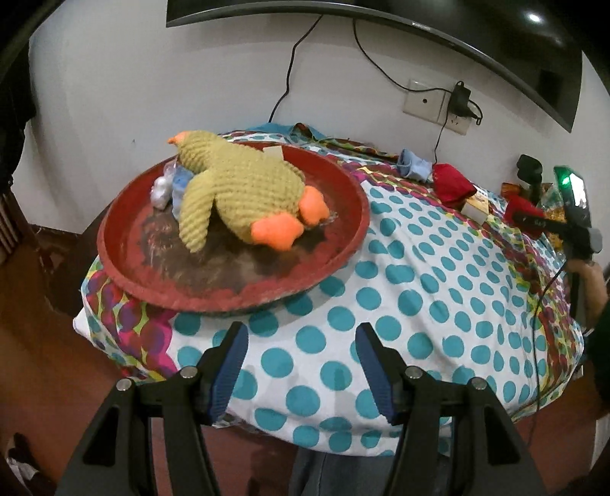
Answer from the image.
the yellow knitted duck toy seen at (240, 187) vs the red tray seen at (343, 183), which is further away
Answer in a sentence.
The red tray, it's more distant.
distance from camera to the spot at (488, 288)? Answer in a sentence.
The depth is 0.235 m.
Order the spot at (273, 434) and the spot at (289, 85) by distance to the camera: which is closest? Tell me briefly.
The spot at (273, 434), I think.
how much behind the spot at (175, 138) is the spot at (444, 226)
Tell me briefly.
0.083 m more distance.
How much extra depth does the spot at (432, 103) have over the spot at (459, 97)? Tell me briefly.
Something like 0.061 m.
